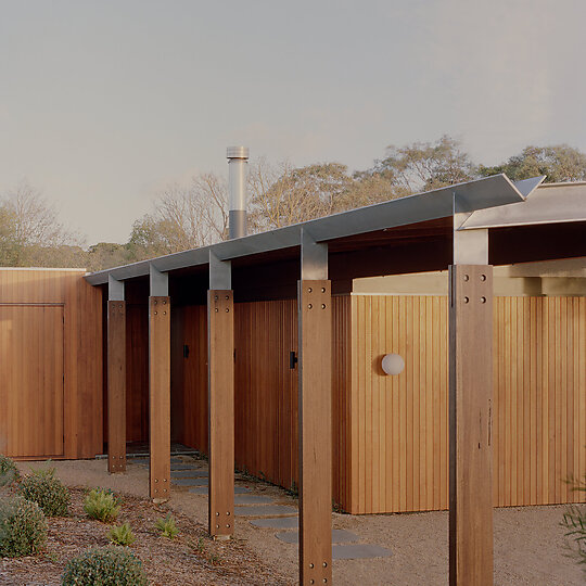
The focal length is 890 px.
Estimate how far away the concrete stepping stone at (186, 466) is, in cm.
1138.3
